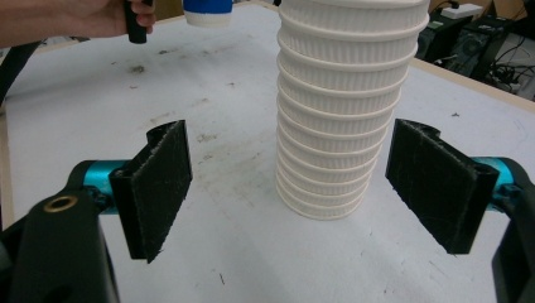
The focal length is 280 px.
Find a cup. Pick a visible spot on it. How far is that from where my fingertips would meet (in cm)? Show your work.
Where the fingertips would meet: pixel (288, 167), depth: about 11.2 cm
Cup: pixel (207, 13), depth: about 33.6 cm
Ahead = object depth - fingertip depth = 33.6 - 11.2 = 22.4 cm
Right of the fingertips: about -8.2 cm
Down from the fingertips: about -17.6 cm
Distance = sqrt(ahead^2 + right^2 + down^2) = sqrt(22.4^2 + (-8.2)^2 + (-17.6)^2) = 29.6 cm
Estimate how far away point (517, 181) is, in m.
0.075
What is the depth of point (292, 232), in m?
0.215
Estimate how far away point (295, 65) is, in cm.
15.0
